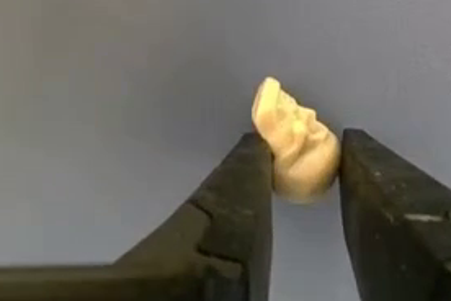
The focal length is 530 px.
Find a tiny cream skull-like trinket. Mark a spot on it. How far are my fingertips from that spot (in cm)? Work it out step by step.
Where the fingertips would meet: pixel (299, 167), depth ≈ 10.9 cm
Tiny cream skull-like trinket: pixel (291, 134), depth ≈ 10.2 cm
Forward = object depth − fingertip depth = 10.2 − 10.9 = -0.7 cm
Right of the fingertips ≈ -0.2 cm
Down from the fingertips ≈ -0.7 cm
Straight-line distance = √(forward² + right² + down²) = √((-0.7)² + (-0.2)² + (-0.7)²) = 1.0 cm
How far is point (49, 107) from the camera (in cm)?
11.4
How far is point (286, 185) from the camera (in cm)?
10.1
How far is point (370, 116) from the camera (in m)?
0.112
